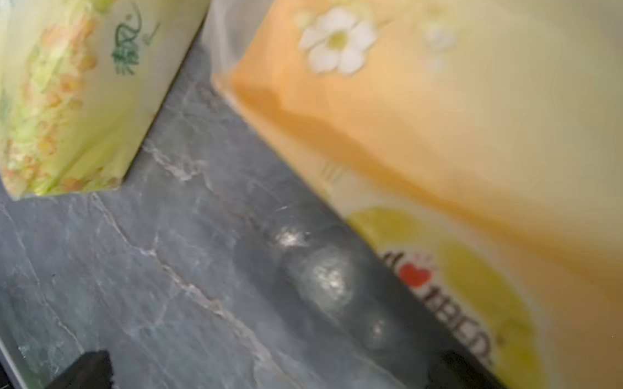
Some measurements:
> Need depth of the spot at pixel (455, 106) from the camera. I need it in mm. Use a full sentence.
Along the camera's viewing axis, the spot at pixel (455, 106) is 68 millimetres out.
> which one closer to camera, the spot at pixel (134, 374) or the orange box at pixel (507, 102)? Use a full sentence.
Of the spot at pixel (134, 374) and the orange box at pixel (507, 102), the lower depth value goes to the orange box at pixel (507, 102).
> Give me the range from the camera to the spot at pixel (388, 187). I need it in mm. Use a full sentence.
The camera sees the spot at pixel (388, 187) at a depth of 69 millimetres.
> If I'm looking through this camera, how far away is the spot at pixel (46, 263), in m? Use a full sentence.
The spot at pixel (46, 263) appears at a camera distance of 0.18 metres.
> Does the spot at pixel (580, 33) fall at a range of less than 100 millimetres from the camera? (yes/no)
yes
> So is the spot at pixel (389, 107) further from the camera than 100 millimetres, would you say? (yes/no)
no
